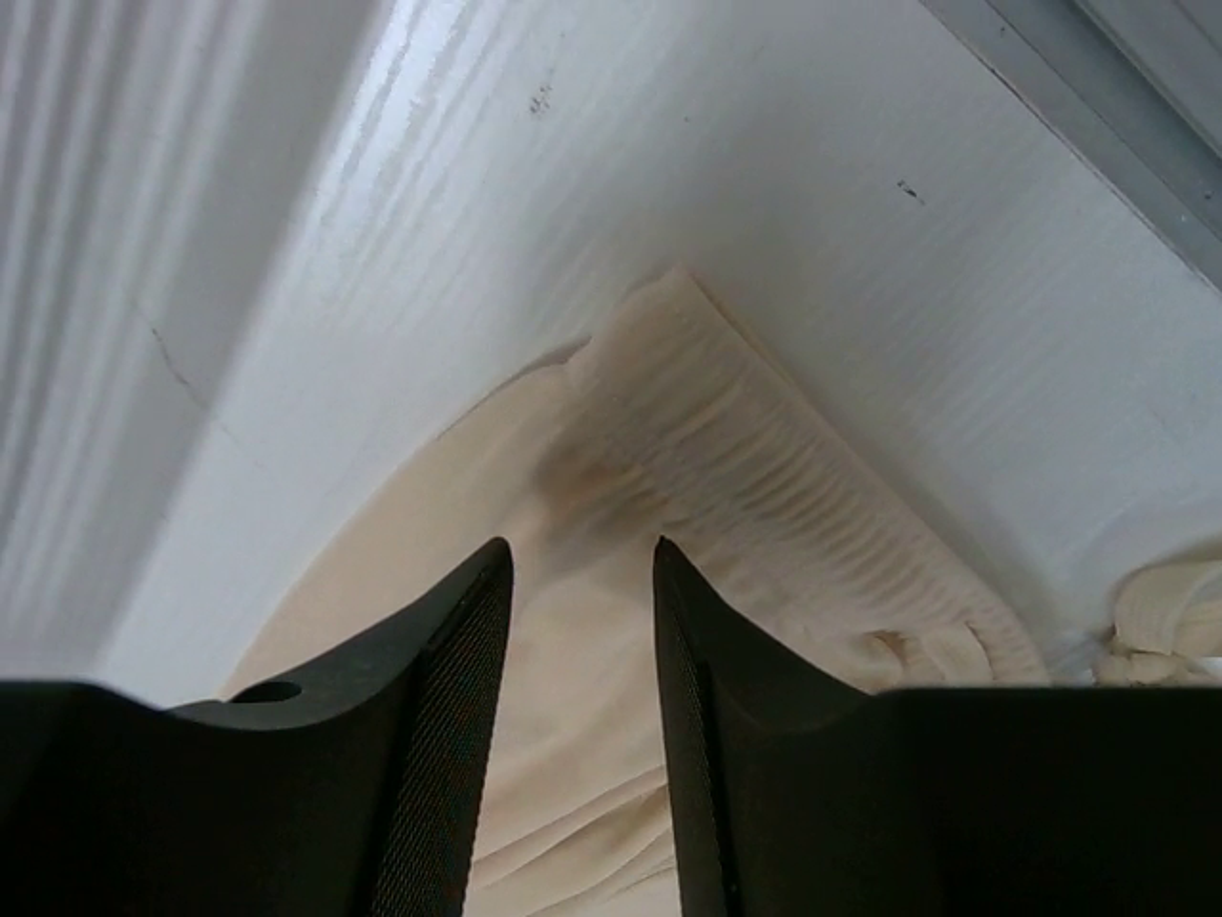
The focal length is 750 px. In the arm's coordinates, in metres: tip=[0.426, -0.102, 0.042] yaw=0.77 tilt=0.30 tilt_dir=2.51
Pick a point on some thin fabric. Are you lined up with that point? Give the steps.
Thin fabric: at (669, 430)
Spot straight below the gripper: (590, 477)
Error right in the picture ≈ 0.017 m
Error up in the picture ≈ 0.013 m
Picture right, in the arm's axes = (cos(yaw), sin(yaw)) = (cos(0.77), sin(0.77)) = (0.718, 0.696)
Picture up, in the arm's axes = (-sin(yaw), cos(yaw)) = (-0.696, 0.718)
Move = error right × picture right + error up × picture up = 0.017 × (0.718, 0.696) + 0.013 × (-0.696, 0.718) = (0.003, 0.021) m
New position = tip + move = (0.426, -0.102) + (0.003, 0.021) = (0.429, -0.081) m
Length of the move = √(0.003² + 0.021²) = 0.021 m
Lined up (within 0.02 m)? 0.021 ≥ 0.02, so no
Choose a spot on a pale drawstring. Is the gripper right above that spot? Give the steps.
Pale drawstring: at (1169, 610)
Spot straight below the gripper: (590, 477)
Error right in the picture ≈ 0.151 m
Error up in the picture ≈ -0.040 m
Picture right, in the arm's axes = (cos(yaw), sin(yaw)) = (cos(0.77), sin(0.77)) = (0.718, 0.696)
Picture up, in the arm's axes = (-sin(yaw), cos(yaw)) = (-0.696, 0.718)
Move = error right × picture right + error up × picture up = 0.151 × (0.718, 0.696) + (-0.040) × (-0.696, 0.718) = (0.136, 0.076) m
New position = tip + move = (0.426, -0.102) + (0.136, 0.076) = (0.562, -0.026) m
Length of the move = √(0.136² + 0.076²) = 0.156 m
Lined up (within 0.02 m)? 0.156 ≥ 0.02, so no
